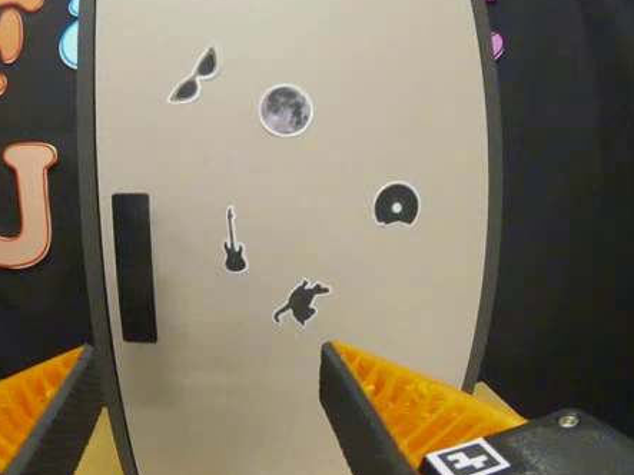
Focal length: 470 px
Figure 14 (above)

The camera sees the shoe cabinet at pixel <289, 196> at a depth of 37 cm.
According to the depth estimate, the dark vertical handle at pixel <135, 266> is 35 cm from the camera.
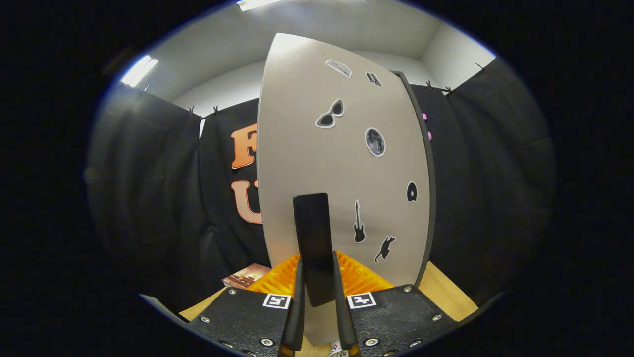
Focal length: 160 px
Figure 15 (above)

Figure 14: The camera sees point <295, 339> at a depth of 40 cm.
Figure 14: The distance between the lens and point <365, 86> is 37 cm.
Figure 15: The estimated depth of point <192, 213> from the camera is 77 cm.
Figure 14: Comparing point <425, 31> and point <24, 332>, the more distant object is point <24, 332>.
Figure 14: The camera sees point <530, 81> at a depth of 92 cm.
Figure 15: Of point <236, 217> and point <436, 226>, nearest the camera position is point <436, 226>.
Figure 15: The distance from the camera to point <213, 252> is 79 cm.
